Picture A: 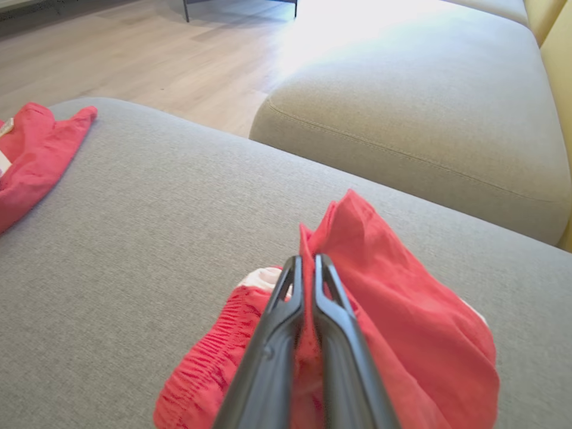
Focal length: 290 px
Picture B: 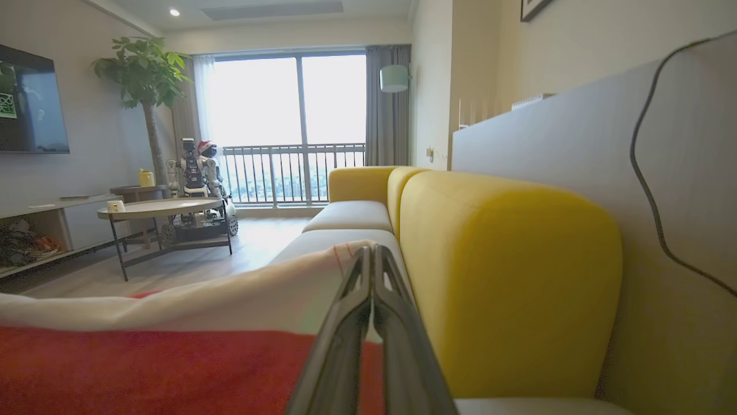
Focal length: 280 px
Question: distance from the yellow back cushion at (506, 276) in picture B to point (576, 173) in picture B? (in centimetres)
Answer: Point (576, 173) in picture B lies at a distance from the yellow back cushion at (506, 276) in picture B of about 35 centimetres.

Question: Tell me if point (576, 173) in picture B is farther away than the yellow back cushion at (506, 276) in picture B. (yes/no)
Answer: Yes.

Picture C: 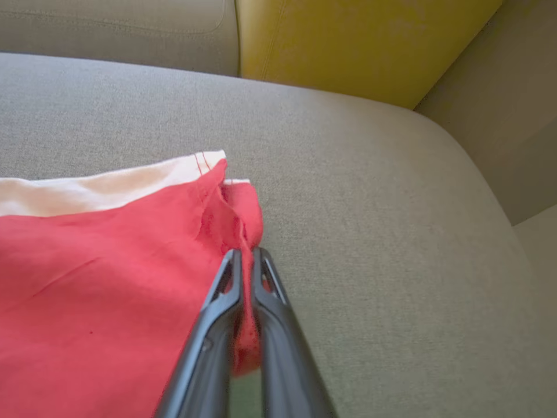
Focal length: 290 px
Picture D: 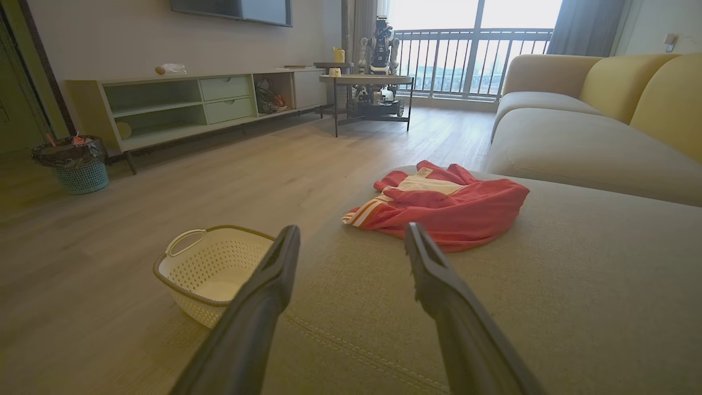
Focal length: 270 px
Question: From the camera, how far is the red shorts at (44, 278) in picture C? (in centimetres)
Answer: The red shorts at (44, 278) in picture C sits 14 centimetres from the camera.

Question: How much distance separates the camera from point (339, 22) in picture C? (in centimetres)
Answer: The depth of point (339, 22) in picture C is 40 centimetres.

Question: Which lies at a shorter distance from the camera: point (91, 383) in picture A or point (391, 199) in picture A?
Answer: Checking point (91, 383) in picture A against point (391, 199) in picture A, the one with less depth is point (91, 383) in picture A.

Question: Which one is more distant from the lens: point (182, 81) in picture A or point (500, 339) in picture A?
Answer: Between point (182, 81) in picture A and point (500, 339) in picture A, the greater distance from the camera belongs to point (182, 81) in picture A.

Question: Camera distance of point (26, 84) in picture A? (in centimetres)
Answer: The camera sees point (26, 84) in picture A at a depth of 130 centimetres.

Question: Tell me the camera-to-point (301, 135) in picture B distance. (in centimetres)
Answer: Seen from the camera, point (301, 135) in picture B lies at a depth of 394 centimetres.

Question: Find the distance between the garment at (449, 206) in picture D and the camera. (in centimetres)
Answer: The range from the camera to the garment at (449, 206) in picture D is 35 centimetres.

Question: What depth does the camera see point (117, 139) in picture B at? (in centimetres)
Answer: The distance from the camera to point (117, 139) in picture B is 282 centimetres.

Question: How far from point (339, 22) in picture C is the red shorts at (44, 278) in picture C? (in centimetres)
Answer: The straight-line distance between the red shorts at (44, 278) in picture C and point (339, 22) in picture C is 44 centimetres.

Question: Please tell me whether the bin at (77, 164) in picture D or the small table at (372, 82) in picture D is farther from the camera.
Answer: Between the bin at (77, 164) in picture D and the small table at (372, 82) in picture D, the greater distance from the camera belongs to the small table.

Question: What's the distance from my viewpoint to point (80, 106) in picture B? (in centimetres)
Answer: Relative to the camera, point (80, 106) in picture B sits at a depth of 243 centimetres.

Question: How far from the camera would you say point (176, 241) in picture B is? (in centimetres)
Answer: The distance from the camera to point (176, 241) in picture B is 271 centimetres.

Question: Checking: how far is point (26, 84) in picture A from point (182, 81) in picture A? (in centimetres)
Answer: The actual distance between point (26, 84) in picture A and point (182, 81) in picture A is close to 64 centimetres.

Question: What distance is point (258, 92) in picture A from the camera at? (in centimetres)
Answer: Point (258, 92) in picture A lies at roughly 133 centimetres from the camera.

